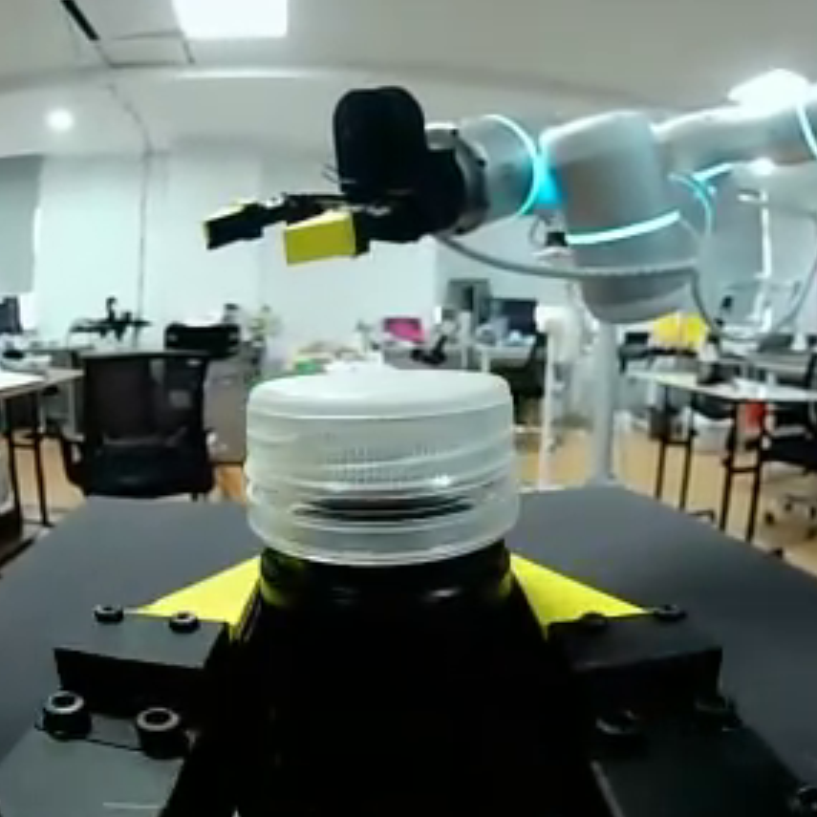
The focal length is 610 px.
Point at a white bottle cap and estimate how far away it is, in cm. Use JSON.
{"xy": [376, 465], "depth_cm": 8.6}
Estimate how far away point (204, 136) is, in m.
3.526
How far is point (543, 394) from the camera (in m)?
4.266
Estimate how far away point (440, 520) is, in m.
0.086
